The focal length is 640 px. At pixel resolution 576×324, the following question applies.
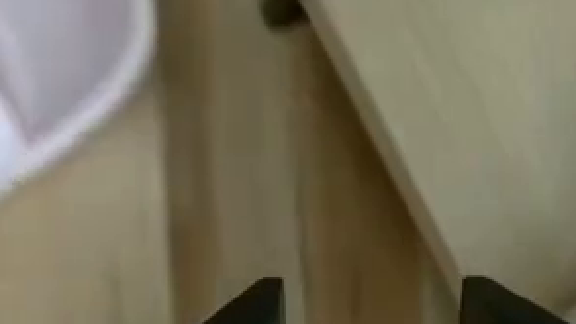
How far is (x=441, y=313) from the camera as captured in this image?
0.224 m

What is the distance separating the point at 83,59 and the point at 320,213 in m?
0.090

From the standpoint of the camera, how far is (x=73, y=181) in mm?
199

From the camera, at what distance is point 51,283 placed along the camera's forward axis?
19.4 cm

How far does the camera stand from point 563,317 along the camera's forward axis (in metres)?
0.222

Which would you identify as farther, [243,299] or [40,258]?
[40,258]

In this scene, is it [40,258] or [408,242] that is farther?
[408,242]

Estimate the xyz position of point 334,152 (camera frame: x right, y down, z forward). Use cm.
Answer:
(1.6, -0.3, 22.1)

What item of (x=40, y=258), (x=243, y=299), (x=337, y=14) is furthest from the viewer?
(x=337, y=14)

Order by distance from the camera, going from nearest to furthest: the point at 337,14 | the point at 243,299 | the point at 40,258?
the point at 243,299
the point at 40,258
the point at 337,14

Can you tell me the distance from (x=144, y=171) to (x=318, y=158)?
5.8 centimetres

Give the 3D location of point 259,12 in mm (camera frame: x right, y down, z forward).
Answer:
(-9, -50, 220)

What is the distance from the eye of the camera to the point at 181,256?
204 millimetres

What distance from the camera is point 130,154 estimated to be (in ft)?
0.670

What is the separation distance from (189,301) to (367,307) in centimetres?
6.1

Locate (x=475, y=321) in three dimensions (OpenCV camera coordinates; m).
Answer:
(0.028, 0.024, 0.094)

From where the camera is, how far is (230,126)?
0.213 m

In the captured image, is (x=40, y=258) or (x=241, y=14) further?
(x=241, y=14)

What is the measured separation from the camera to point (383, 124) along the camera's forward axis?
0.216 meters

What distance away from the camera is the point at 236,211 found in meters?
0.210

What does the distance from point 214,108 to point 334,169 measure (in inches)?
1.79

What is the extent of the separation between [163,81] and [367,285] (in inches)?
3.81

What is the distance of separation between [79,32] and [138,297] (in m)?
0.081
